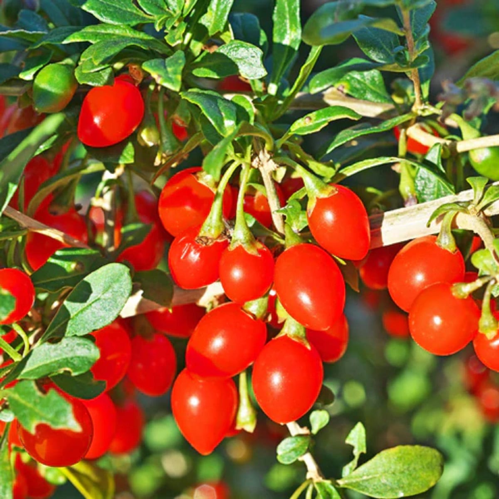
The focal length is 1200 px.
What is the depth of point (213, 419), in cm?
22.7
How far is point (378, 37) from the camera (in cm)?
22.3
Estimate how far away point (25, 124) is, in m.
0.240
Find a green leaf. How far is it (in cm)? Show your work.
Location: (363, 131)
Opposite edges: (319, 152), (411, 114)
Size in pixels = sqrt((411 - 319)**2 + (152 - 114)**2) = 100 px
True size ~ 1.8 cm
Depth = focal length * true size / size in pixels = 1200 * 1.8 / 100 = 21.6 cm
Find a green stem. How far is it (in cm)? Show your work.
Location: (217, 206)
Opposite edges: (208, 236), (234, 160)
Size in pixels = sqrt((234 - 208)**2 + (236 - 160)**2) = 80 px
True size ~ 1.4 cm
Depth = focal length * true size / size in pixels = 1200 * 1.4 / 80 = 21.0 cm
